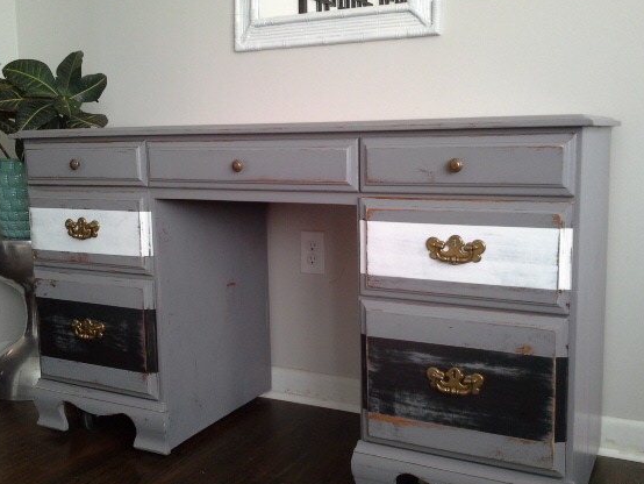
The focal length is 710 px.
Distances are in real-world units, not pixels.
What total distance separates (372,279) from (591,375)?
1.72 ft

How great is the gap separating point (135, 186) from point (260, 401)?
78cm

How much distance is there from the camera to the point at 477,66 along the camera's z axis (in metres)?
1.73

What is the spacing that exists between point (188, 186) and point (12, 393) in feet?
3.44

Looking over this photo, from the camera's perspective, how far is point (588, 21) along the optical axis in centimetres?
161

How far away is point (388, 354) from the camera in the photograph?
141 cm

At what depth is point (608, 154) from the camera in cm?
159

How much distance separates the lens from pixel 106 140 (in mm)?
1706

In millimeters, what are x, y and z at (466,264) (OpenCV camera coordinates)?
(270, 42, 1323)

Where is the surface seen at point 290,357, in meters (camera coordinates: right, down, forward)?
(-0.10, 0.35, 2.11)

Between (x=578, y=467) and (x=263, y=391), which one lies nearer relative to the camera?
(x=578, y=467)

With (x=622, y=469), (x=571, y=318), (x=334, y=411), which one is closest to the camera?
(x=571, y=318)

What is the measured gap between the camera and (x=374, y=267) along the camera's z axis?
1.41 metres

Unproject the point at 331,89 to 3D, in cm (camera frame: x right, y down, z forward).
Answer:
(3, -42, 193)

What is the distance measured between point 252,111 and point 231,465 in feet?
3.24

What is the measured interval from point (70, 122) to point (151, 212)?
58 cm

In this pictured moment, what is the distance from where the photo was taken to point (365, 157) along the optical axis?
55.0 inches

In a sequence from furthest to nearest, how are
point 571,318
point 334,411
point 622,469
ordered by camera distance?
point 334,411, point 622,469, point 571,318

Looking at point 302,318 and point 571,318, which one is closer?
point 571,318

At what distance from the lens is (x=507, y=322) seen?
130cm

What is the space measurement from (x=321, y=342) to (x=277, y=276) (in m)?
0.24

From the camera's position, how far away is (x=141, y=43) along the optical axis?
7.29ft

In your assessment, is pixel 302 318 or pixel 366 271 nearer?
pixel 366 271
